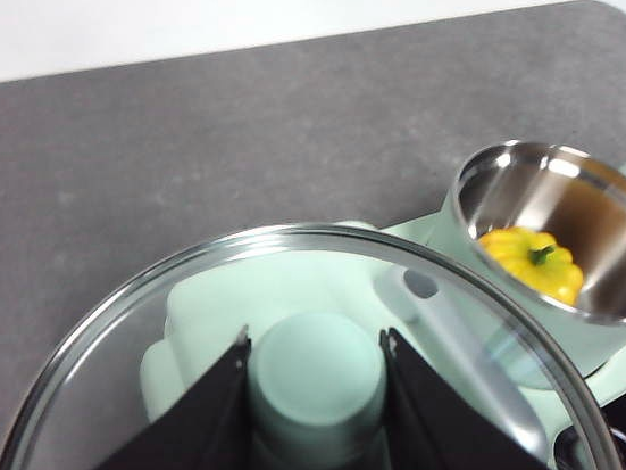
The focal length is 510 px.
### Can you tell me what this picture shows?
A gripper holds a clear lid by its pale green knob above a pale green surface, next to a pot with a yellow pepper-like vegetable inside, on a dark grey counter.

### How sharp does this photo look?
It looks slightly soft and a bit grainy rather than crisp.

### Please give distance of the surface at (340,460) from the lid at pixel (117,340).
Just about 3.6 in.

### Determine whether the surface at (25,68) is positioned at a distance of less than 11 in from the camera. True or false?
False

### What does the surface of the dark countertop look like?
Mottled grey, like stone

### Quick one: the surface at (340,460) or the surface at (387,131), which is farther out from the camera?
The surface at (387,131), I'd say.

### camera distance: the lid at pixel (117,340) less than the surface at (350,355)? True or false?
False

